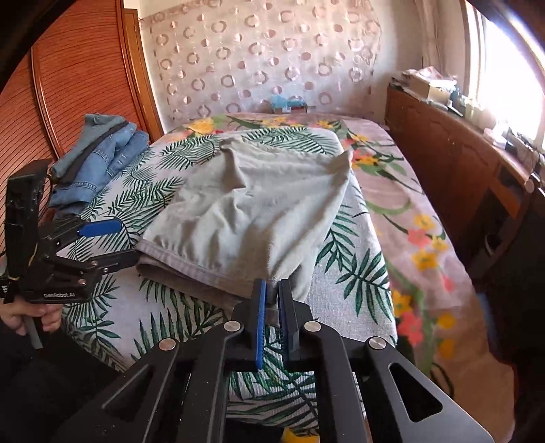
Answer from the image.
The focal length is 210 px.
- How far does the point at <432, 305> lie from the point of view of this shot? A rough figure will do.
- 36 centimetres
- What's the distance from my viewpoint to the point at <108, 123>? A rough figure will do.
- 33 centimetres
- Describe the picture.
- A grey-beige garment is spread on a leaf-patterned cloth on a bed, with folded blue clothing to the left, a cluttered wooden cabinet to the right, and black gripper parts in the foreground.
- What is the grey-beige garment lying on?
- It is lying on a white cloth with a green leaf pattern, spread over the bed.
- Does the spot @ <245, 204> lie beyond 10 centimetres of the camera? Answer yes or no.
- yes
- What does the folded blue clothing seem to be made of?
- It seems to be made of denim.
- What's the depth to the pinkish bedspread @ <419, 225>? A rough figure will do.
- 53 centimetres
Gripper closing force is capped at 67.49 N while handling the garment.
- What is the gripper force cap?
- The gripper closing force is capped at 67.49 N.
